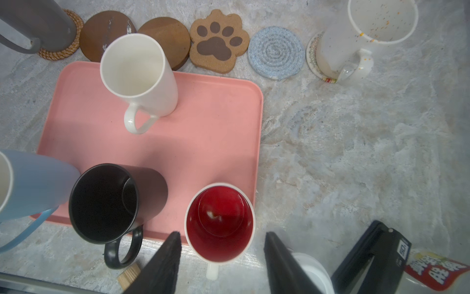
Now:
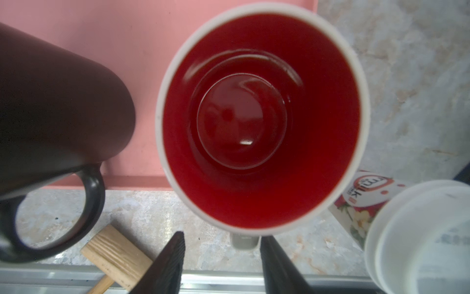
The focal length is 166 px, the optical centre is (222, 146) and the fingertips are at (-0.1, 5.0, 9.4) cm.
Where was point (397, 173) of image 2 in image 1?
[309, 252]
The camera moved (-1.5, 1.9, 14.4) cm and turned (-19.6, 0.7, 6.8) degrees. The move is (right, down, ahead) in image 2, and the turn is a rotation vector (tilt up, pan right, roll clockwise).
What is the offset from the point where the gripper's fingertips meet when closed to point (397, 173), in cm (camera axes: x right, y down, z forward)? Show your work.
Match in image 1: (309, 252)
Lens distortion: small
Without the rotation = (309, 252) rotated by (19.6, -0.7, -6.8) degrees = (303, 175)
Shift in x = 303 - 397 = -94 px
Pixels from centre = 303 - 222 = 81 px
Depth = (focal length · move right - pixels from centre · move ahead) / shift = (166 · (-1.5) - 81 · 14.4) / (-94) = (-249 - 1166.4) / (-94) = -1415.4 / (-94) = 15.1 cm
Right of the camera ≈ 16.1 cm
Down from the camera ≈ 2.3 cm
From the fingertips = (right, down, depth) - fingertips = (16.1, 2.3, 15.1) - (-0.1, 5.0, 9.4) = (16.2, -2.7, 5.7) cm
Is that point where the fingertips would close? no
